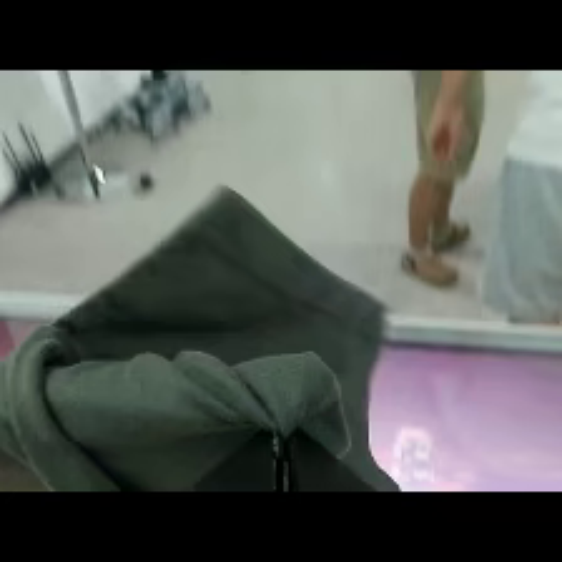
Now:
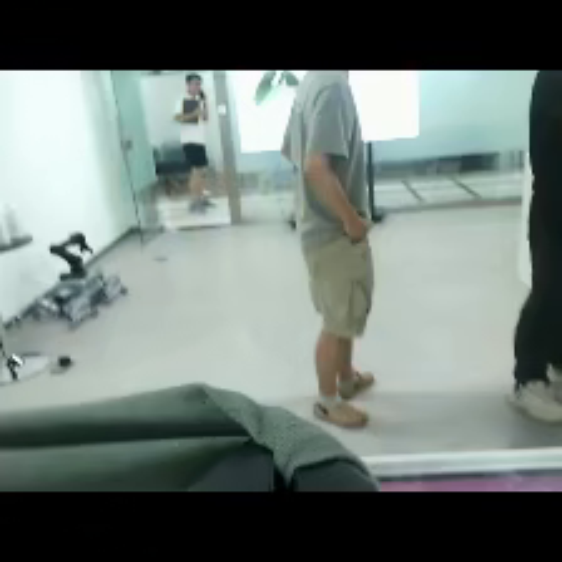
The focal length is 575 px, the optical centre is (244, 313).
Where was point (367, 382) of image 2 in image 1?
[461, 235]
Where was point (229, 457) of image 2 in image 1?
on the gripper
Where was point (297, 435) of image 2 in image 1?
on the gripper
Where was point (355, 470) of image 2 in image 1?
on the gripper
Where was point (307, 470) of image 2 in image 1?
on the gripper
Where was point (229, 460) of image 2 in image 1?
on the gripper
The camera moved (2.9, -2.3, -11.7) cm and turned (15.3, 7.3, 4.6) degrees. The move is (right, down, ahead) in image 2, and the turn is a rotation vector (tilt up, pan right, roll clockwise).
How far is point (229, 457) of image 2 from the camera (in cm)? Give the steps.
Same point in image 1: it moves with the camera, so can't triangulate
Estimated depth ~ 13.3 cm
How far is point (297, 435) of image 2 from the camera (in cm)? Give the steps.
Same point in image 1: it moves with the camera, so can't triangulate
Estimated depth ~ 15.0 cm
